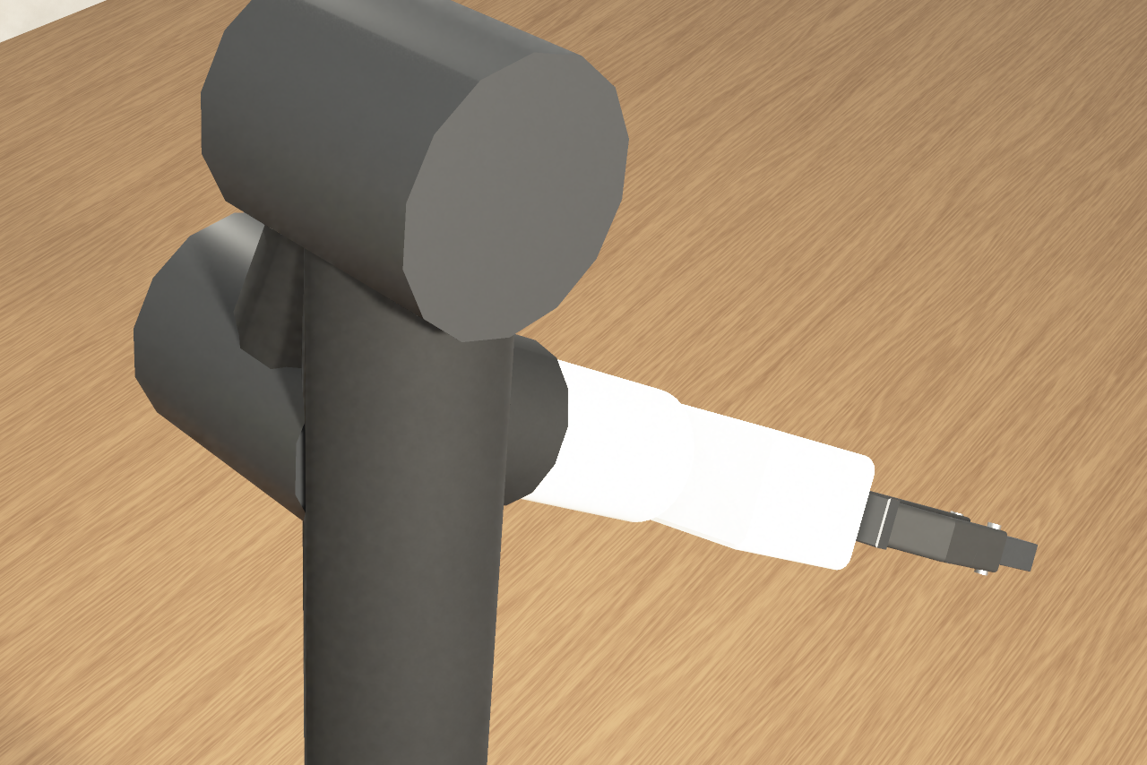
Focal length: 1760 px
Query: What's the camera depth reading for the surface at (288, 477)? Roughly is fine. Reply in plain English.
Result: 41 centimetres.
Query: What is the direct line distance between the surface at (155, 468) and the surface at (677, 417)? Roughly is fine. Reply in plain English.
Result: Just about 184 centimetres.
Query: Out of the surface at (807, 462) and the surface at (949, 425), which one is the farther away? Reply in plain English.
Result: The surface at (949, 425) is further.
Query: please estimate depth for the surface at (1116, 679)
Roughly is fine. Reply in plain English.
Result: The surface at (1116, 679) sits about 190 centimetres away.
